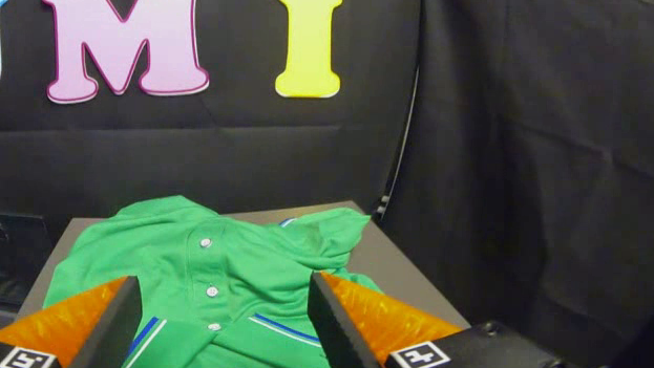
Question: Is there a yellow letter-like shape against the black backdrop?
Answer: Yes, there is a yellow letter-like shape against the black backdrop.

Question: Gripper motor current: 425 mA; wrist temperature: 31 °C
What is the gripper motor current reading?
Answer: 425 mA

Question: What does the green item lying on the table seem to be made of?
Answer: Soft knit fabric

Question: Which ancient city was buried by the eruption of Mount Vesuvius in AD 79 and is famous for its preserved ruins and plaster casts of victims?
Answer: The city was Pompeii.

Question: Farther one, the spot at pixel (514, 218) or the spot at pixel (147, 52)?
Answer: The spot at pixel (514, 218).

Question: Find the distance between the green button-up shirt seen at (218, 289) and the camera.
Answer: 257 millimetres.

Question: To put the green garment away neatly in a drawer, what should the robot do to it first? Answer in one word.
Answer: Fold

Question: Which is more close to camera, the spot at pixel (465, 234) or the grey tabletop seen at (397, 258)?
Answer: The grey tabletop seen at (397, 258).

